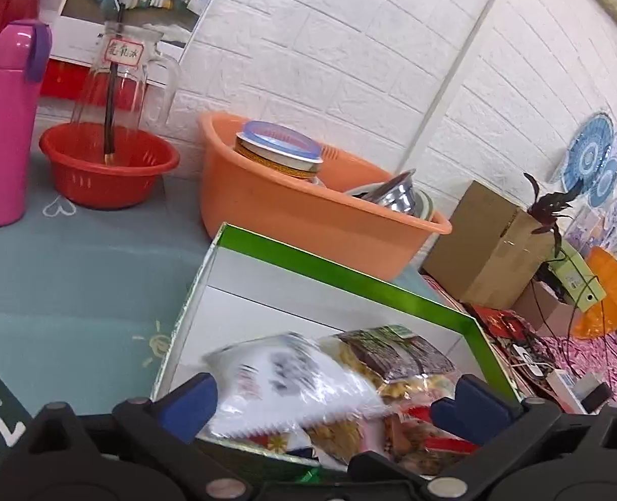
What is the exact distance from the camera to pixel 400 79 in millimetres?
594

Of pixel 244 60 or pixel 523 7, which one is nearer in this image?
pixel 244 60

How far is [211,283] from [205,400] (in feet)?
0.751

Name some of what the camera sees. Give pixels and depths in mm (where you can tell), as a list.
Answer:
- orange basin (307,197): 357 mm
- blurred white snack bag (287,383)
- dark-labelled yellow snack pack (398,353): 272 mm
- red basket (110,172): 339 mm
- pink bottle (7,126)

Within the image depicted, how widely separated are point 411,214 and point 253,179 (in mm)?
198

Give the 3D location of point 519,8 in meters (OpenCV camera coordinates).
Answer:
(0.412, -0.514, 0.562)

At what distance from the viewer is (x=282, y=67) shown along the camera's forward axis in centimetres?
51.8

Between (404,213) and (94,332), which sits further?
(404,213)

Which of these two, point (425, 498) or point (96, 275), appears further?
point (96, 275)

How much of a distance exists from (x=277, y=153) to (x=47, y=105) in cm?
33.5

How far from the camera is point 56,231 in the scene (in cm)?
31.7

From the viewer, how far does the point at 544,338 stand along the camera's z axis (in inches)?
33.08

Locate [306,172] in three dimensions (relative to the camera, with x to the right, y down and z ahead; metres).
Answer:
(-0.003, -0.091, 0.430)

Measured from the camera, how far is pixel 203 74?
483 mm

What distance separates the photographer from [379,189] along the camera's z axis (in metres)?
0.431

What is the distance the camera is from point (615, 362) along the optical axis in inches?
39.73

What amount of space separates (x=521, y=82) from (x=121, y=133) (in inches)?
30.68

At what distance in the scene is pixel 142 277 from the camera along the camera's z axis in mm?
320
